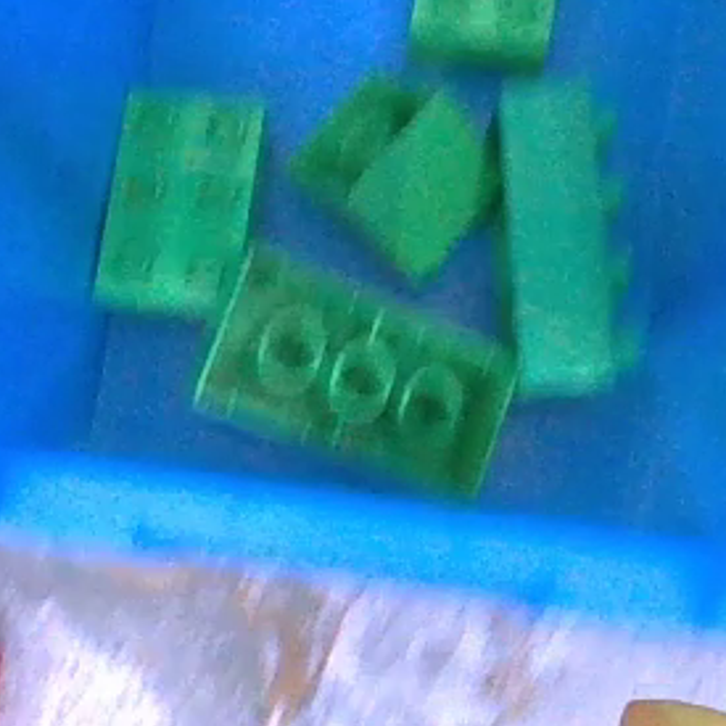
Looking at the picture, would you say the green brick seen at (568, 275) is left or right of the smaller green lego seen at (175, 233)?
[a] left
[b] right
[b]
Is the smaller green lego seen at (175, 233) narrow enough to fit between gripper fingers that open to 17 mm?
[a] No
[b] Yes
[a]
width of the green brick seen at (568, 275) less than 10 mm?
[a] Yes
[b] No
[b]
